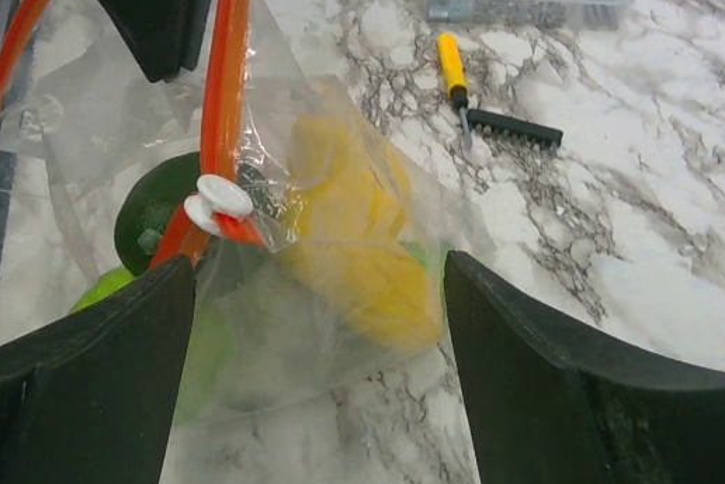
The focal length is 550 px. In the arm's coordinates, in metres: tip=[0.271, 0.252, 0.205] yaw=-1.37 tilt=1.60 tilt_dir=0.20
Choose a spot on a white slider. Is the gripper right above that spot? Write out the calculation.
White slider: pixel (217, 197)
Where the gripper would land: (331, 470)
Error right in the image ≈ -0.025 m
Error up in the image ≈ 0.008 m
Image right, in the arm's axes = (cos(yaw), sin(yaw)) = (cos(-1.37), sin(-1.37)) = (0.199, -0.980)
Image up, in the arm's axes = (-sin(yaw), cos(yaw)) = (0.980, 0.199)
Move = error right × image right + error up × image up = -0.025 × (0.199, -0.980) + 0.008 × (0.980, 0.199) = (0.003, 0.026) m
Target = tip + move = (0.271, 0.252) + (0.003, 0.026) = (0.274, 0.278) m
Distance to move = √(0.003² + 0.026²) = 0.026 m
Lined up (within 0.02 m)? 0.026 ≥ 0.02, so no
